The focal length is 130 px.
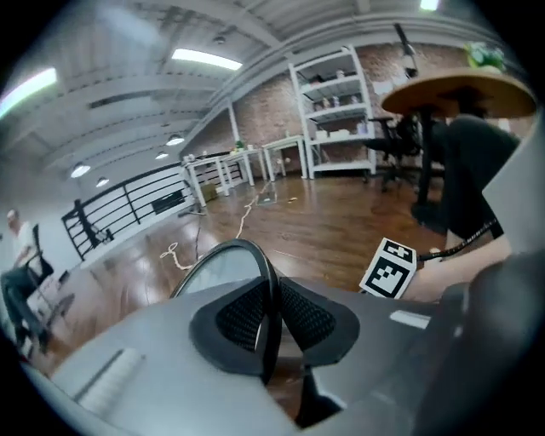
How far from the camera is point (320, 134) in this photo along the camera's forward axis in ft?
5.67

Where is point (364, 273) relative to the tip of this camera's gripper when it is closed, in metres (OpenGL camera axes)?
(0.345, -0.174, -0.293)

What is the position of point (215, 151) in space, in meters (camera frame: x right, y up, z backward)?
(-2.063, 2.278, -4.094)

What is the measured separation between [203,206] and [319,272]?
6.918ft

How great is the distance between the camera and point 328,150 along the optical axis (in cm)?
220.9

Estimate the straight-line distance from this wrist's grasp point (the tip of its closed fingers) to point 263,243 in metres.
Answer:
0.65

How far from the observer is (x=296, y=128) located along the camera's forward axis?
2.34 metres

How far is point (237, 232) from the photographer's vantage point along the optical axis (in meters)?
0.93

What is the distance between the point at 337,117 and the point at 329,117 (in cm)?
17.8

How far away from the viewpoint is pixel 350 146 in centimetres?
194.9

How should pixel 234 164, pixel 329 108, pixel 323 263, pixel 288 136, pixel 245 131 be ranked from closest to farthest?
pixel 323 263 < pixel 329 108 < pixel 288 136 < pixel 245 131 < pixel 234 164

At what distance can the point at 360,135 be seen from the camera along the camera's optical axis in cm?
136.9

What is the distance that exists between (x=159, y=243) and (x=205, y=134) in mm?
4584

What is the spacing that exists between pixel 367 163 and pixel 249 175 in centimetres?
214.6

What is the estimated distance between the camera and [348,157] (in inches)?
80.79

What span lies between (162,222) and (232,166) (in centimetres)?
242.1

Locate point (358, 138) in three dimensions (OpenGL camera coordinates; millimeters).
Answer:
(1158, 1037, -1398)

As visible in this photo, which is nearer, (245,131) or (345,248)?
(345,248)

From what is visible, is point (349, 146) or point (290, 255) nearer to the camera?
point (290, 255)

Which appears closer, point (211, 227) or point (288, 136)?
point (211, 227)

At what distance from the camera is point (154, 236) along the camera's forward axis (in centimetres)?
132.6

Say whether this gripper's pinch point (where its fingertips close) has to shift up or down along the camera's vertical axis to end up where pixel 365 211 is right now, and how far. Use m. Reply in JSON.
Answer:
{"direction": "up", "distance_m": 0.075}

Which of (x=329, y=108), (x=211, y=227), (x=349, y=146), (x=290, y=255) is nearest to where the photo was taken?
(x=290, y=255)

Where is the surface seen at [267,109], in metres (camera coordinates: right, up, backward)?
(-0.111, 2.417, -2.453)

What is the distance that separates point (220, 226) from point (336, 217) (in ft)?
3.14

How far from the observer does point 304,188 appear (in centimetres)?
162.5

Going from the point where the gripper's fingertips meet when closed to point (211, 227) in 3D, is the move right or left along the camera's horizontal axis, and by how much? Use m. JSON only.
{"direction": "left", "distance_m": 0.583}
